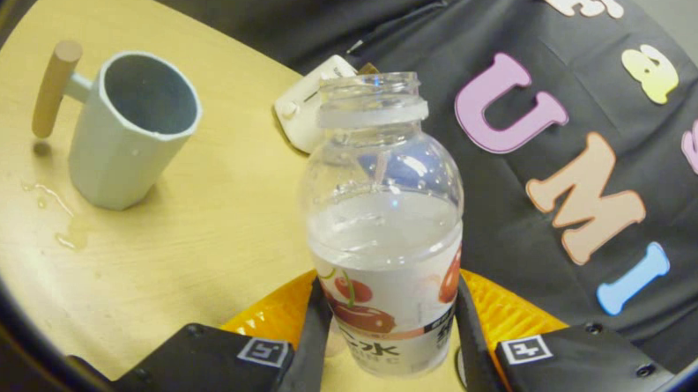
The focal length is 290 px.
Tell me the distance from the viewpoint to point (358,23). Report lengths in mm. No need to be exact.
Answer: Depth: 876 millimeters.
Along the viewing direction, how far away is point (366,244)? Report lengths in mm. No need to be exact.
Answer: Depth: 95 millimeters.
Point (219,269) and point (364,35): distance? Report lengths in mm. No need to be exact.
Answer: approx 1040 millimeters
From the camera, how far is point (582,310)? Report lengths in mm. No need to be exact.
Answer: Approximately 570 millimeters.
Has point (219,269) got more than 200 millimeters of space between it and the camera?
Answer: Yes.
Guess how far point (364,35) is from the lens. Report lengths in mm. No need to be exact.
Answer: Maybe 936 millimeters.
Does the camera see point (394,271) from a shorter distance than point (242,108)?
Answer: Yes.
